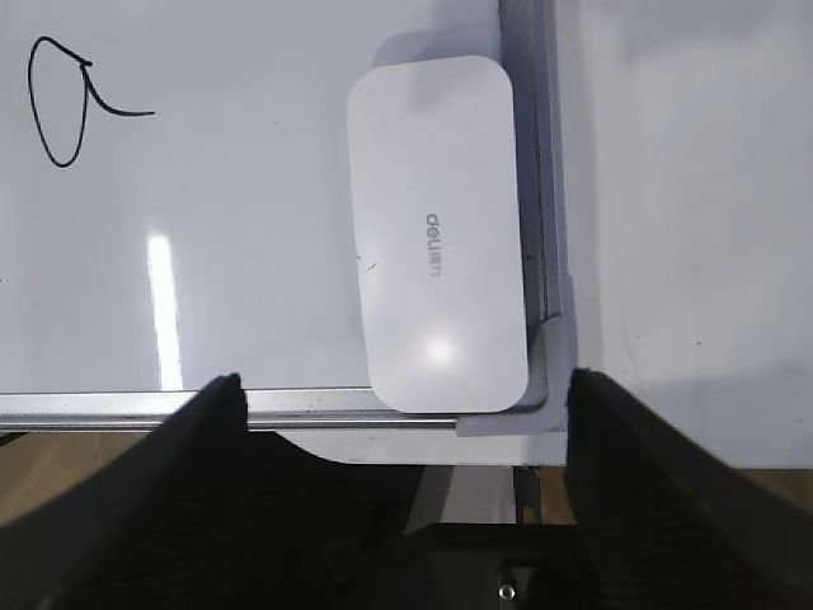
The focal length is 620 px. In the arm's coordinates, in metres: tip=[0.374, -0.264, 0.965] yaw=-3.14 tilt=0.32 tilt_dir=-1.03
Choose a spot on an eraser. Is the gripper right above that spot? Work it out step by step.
Eraser: pixel (437, 230)
Going straight down, the gripper lands at: (446, 307)
Offset right in the picture ≈ -0.004 m
Offset up in the picture ≈ 0.028 m
Picture right, in the arm's axes = (cos(yaw), sin(yaw)) = (cos(-3.14), sin(-3.14)) = (-1.000, -0.002)
Picture up, in the arm's axes = (-sin(yaw), cos(yaw)) = (0.002, -1.000)
Move = offset right * picture right + offset up * picture up = -0.004 * (-1.000, -0.002) + 0.028 * (0.002, -1.000) = (0.004, -0.028) m
Target = tip + move = (0.374, -0.264) + (0.004, -0.028) = (0.378, -0.292) m
Length of the move = sqrt(0.004^2 + (-0.028)^2) = 0.028 m
Lined up (within 0.02 m)? 0.028 >= 0.02, so no
